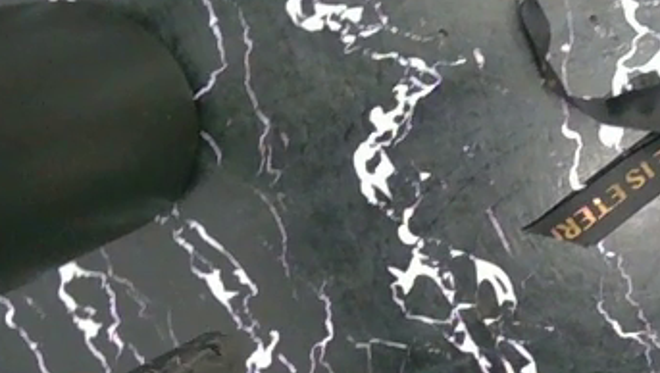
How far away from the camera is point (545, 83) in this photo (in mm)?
355

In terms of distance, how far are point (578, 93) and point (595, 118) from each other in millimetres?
13

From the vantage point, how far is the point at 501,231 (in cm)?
37.2

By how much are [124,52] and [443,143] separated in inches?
5.21

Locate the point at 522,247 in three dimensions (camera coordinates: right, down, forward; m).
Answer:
(0.088, 0.027, 0.371)

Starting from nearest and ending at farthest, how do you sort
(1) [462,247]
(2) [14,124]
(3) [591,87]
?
(2) [14,124] < (3) [591,87] < (1) [462,247]

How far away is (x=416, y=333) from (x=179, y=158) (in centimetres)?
13.1

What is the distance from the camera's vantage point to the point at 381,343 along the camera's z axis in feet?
1.288

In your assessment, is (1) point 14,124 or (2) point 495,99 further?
(2) point 495,99

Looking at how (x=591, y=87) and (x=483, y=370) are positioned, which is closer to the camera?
(x=591, y=87)

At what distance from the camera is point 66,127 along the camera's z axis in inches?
11.38

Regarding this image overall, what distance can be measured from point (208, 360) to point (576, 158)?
257mm

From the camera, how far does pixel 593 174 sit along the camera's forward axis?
0.359m

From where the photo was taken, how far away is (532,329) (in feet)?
1.244

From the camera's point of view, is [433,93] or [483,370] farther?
[483,370]

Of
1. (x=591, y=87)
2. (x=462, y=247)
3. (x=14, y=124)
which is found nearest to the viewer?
(x=14, y=124)

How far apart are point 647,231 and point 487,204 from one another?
0.074 metres

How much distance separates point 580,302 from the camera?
0.372 m

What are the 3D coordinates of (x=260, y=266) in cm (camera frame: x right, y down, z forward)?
(-3.0, 3.7, 39.4)

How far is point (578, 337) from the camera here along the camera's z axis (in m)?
0.376

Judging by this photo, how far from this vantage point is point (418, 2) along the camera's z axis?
357mm

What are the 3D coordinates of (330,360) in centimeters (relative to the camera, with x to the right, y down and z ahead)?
(0.1, 8.3, 39.9)

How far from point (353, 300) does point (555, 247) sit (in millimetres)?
97
